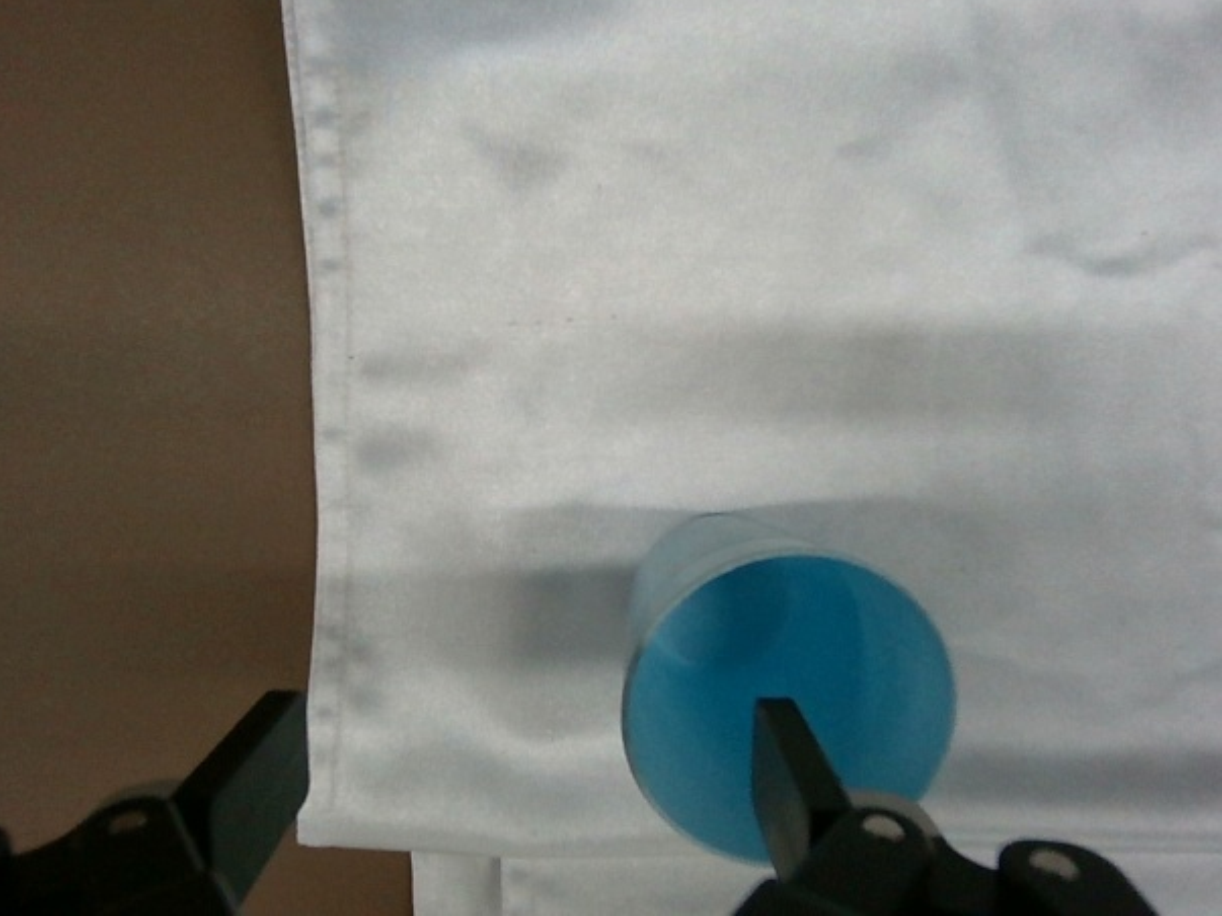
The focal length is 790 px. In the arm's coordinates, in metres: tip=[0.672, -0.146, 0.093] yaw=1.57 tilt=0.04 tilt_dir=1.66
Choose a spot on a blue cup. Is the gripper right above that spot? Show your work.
Blue cup: at (787, 681)
Spot straight below the gripper: (538, 608)
Gap right in the image ≈ 0.078 m
Gap up in the image ≈ -0.022 m
Image right, in the arm's axes = (cos(yaw), sin(yaw)) = (cos(1.57), sin(1.57)) = (0.001, 1.000)
Image up, in the arm's axes = (-sin(yaw), cos(yaw)) = (-1.000, 0.001)
Move = gap right * image right + gap up * image up = 0.078 * (0.001, 1.000) + (-0.022) * (-1.000, 0.001) = (0.022, 0.078) m
Target = tip + move = (0.672, -0.146) + (0.022, 0.078) = (0.694, -0.068) m
Length of the move = sqrt(0.022^2 + 0.078^2) = 0.081 m
Lined up (within 0.02 m)? 0.081 >= 0.02, so no
